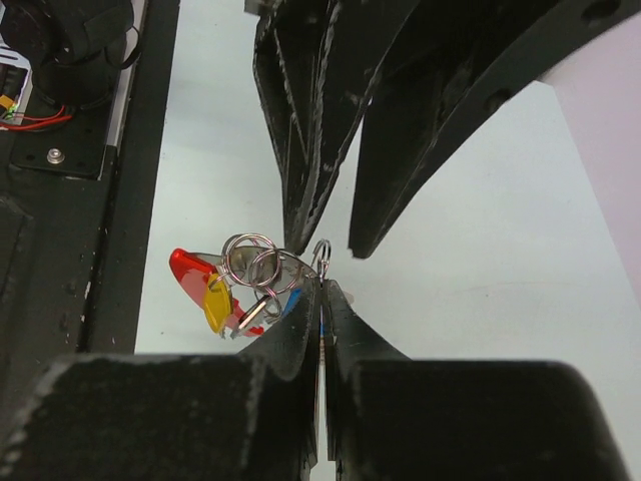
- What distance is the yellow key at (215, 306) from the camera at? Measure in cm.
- 19.8 cm.
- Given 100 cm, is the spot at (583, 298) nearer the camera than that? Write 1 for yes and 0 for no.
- 1
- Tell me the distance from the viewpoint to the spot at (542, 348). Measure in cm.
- 49.1 cm.
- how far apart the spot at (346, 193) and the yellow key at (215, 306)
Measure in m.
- 0.306 m.
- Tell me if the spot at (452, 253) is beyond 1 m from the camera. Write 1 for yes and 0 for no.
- 0
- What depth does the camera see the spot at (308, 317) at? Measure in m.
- 0.103 m.
